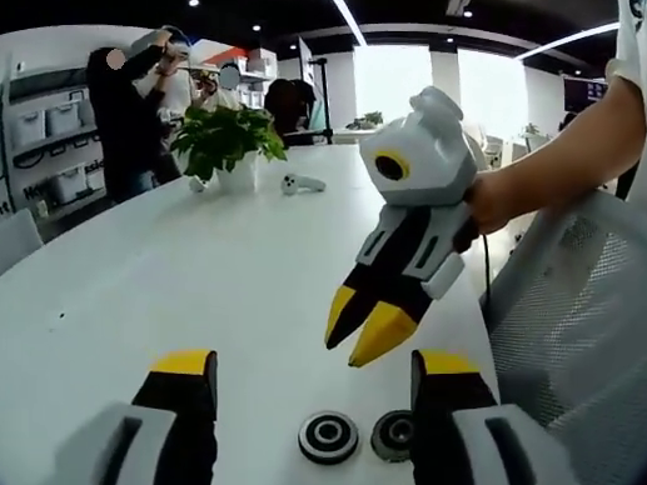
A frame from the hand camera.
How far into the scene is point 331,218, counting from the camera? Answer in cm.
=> 56.4
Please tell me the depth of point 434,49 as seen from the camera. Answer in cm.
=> 410.4
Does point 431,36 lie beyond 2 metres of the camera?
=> Yep.
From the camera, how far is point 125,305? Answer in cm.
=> 30.4
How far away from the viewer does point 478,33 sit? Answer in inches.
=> 125.9
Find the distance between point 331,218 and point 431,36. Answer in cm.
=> 579.0
